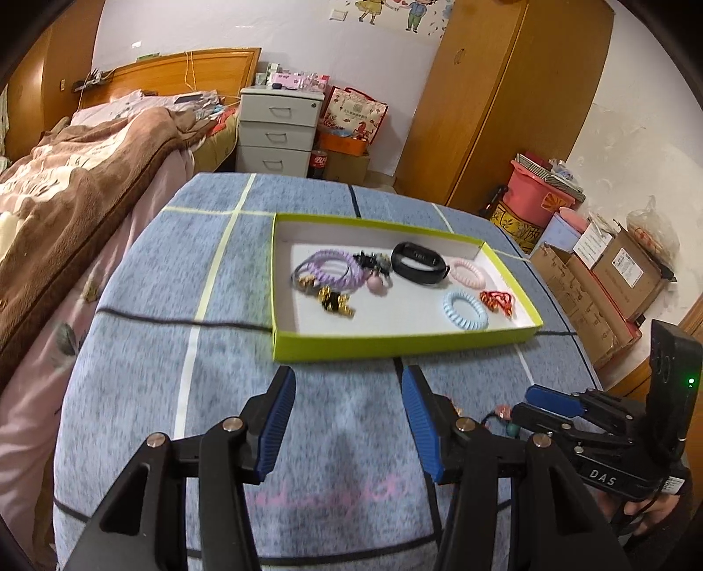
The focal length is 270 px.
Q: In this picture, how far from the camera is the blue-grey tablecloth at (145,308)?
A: About 175mm.
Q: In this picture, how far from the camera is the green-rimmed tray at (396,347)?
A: About 193mm.
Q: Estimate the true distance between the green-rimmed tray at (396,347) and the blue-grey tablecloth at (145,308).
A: About 202mm.
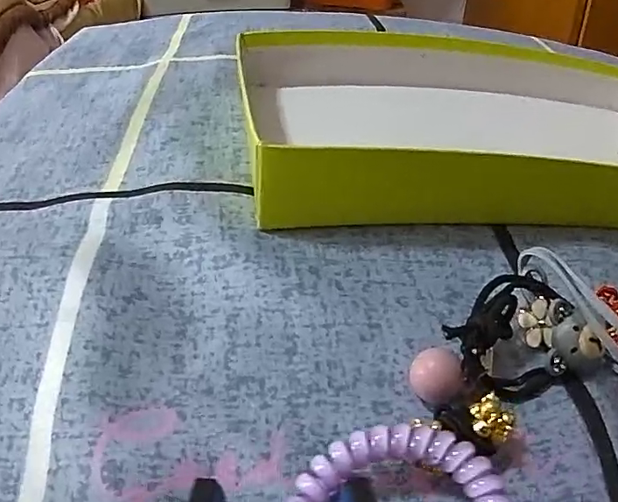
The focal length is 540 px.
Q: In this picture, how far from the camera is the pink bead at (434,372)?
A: About 137mm.
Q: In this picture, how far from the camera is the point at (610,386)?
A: About 147mm.
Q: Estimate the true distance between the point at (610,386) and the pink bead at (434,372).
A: About 63mm.
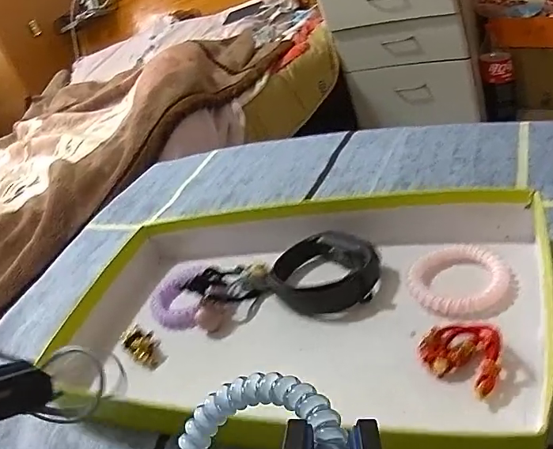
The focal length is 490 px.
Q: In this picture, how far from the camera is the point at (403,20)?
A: About 1232mm.
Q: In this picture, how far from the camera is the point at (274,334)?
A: About 258mm.
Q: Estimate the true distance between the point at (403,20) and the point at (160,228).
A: About 1126mm.
